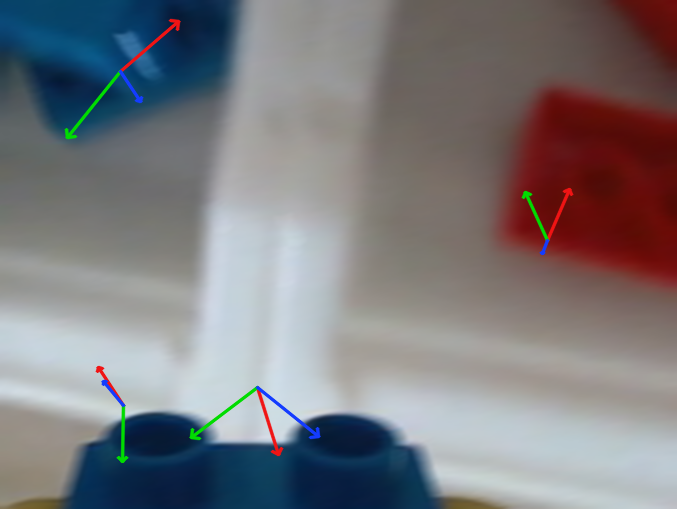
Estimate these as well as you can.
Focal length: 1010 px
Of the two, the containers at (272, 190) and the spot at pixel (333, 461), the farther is the containers at (272, 190).
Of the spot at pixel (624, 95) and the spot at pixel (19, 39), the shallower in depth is the spot at pixel (19, 39).
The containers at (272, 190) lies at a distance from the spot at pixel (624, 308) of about 11 cm.
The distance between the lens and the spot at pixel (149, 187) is 22 cm.
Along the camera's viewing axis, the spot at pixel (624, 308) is 23 cm out.
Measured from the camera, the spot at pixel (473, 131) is 23 cm away.
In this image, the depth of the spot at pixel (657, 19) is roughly 22 cm.
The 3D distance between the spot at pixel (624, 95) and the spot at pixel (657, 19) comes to 2 cm.
